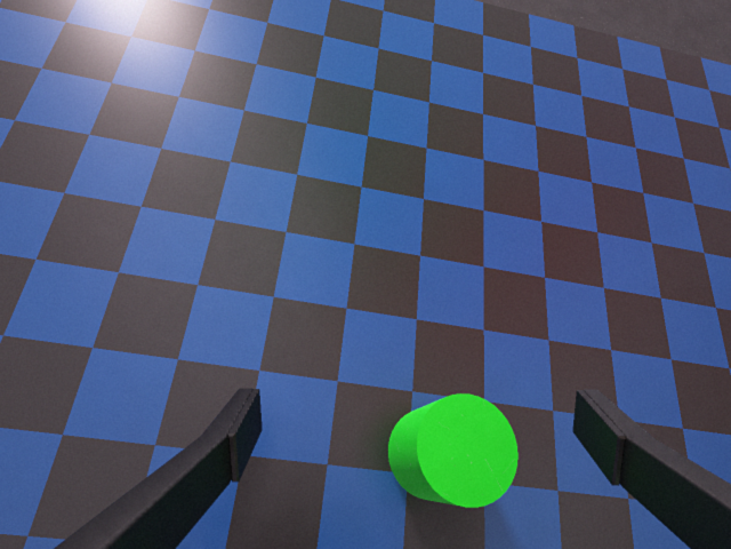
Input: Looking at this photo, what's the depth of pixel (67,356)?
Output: 6.0 inches.
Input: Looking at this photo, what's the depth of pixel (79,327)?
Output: 6.1 inches.
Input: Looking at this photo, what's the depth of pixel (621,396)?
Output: 7.2 inches.
